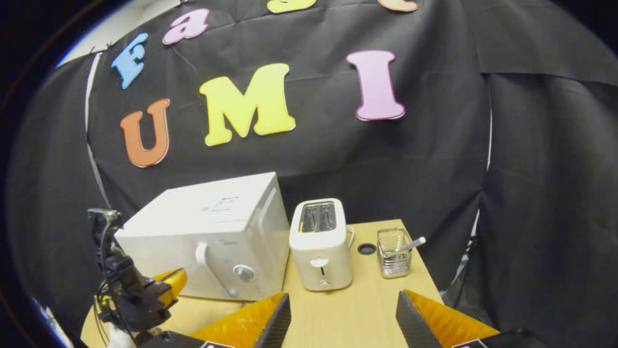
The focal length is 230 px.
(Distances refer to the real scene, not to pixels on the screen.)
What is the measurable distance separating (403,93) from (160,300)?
87.4 centimetres

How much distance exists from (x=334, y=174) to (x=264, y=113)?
36.1 centimetres

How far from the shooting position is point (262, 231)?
1.443ft

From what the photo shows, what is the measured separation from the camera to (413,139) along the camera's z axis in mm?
717

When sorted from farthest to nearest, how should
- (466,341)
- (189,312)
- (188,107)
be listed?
(188,107) → (189,312) → (466,341)

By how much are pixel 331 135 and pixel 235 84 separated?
17.03 inches

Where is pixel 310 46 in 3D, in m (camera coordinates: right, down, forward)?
(-0.013, -0.535, 0.689)

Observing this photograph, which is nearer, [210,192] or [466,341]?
[466,341]

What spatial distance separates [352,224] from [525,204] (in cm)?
62.2

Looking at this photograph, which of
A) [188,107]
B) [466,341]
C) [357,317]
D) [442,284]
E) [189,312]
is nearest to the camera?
[466,341]

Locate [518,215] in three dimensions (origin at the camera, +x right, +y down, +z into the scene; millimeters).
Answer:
(700, 120, 485)

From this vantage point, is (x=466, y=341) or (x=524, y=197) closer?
(x=466, y=341)

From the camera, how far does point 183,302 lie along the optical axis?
45.0 centimetres

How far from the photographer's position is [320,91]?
0.727m

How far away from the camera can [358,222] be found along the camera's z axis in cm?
83.5

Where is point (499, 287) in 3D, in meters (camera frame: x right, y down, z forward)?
(0.765, 0.483, 0.530)

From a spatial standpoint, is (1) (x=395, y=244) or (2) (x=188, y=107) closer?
(1) (x=395, y=244)

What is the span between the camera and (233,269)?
1.303 ft

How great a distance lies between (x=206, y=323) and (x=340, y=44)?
103.4 cm

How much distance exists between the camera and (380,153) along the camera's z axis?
750mm

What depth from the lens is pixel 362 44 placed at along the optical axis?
25.78 inches

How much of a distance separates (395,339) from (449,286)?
0.953 meters

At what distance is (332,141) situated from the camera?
30.03 inches
